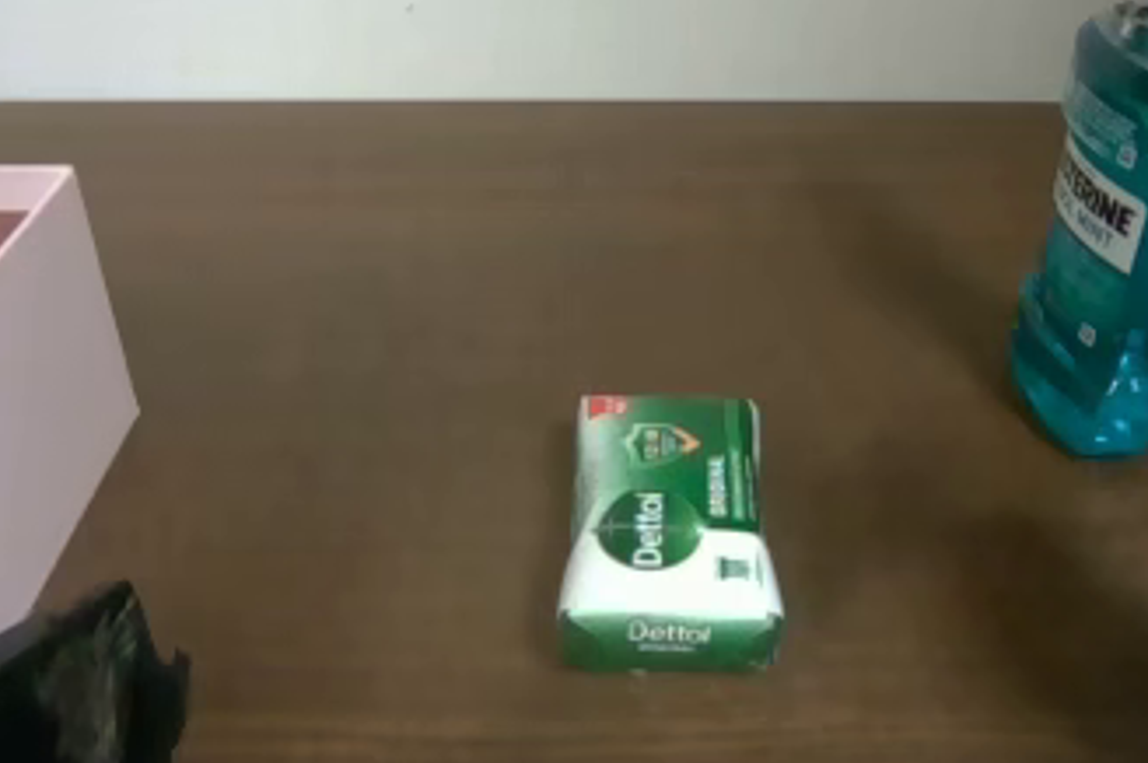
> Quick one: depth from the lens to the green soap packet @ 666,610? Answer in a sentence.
The green soap packet @ 666,610 appears at a camera distance of 28.4 centimeters.
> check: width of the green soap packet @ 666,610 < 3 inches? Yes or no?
yes
